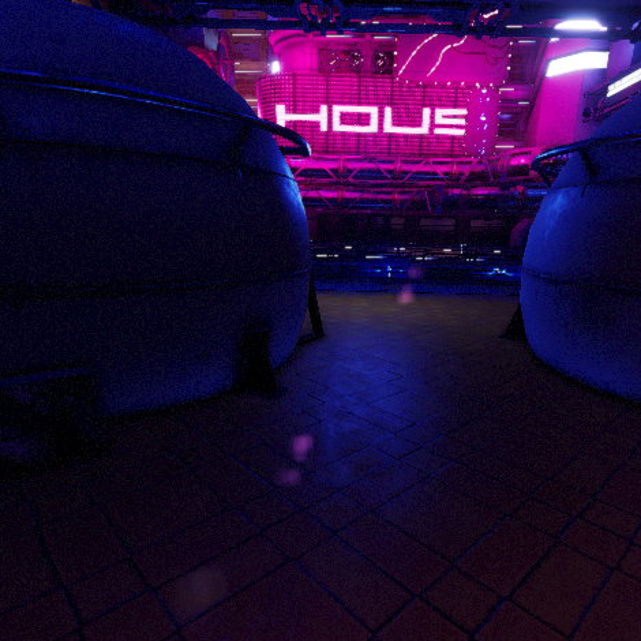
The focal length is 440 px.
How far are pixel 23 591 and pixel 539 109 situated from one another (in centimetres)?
4479

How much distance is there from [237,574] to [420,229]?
143ft

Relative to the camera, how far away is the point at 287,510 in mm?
3863

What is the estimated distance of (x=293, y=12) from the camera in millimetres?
14010

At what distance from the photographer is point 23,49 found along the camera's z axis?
538 cm

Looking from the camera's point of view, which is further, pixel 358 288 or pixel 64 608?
pixel 358 288

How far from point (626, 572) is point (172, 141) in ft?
21.0

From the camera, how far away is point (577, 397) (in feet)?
20.9

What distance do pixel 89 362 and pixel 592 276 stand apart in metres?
7.00

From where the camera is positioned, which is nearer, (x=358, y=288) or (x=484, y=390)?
(x=484, y=390)

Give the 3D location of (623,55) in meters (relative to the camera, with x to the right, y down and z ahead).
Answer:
(21.77, -18.80, 31.09)

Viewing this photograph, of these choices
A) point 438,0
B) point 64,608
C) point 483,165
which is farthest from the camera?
point 483,165

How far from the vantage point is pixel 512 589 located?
2870mm

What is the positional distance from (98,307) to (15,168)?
5.10 feet

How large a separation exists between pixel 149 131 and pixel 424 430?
4.90m

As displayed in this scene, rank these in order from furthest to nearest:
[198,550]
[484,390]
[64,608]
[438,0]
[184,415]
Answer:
1. [438,0]
2. [484,390]
3. [184,415]
4. [198,550]
5. [64,608]

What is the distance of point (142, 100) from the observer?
198 inches

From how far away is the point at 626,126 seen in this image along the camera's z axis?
669 centimetres

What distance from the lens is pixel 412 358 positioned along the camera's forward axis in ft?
27.8

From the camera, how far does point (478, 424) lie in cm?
551

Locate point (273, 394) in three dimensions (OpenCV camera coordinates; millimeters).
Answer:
(-682, 1149, 6593)

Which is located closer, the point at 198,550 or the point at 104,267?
the point at 198,550

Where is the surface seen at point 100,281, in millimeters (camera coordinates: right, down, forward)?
(-2426, -398, 5196)
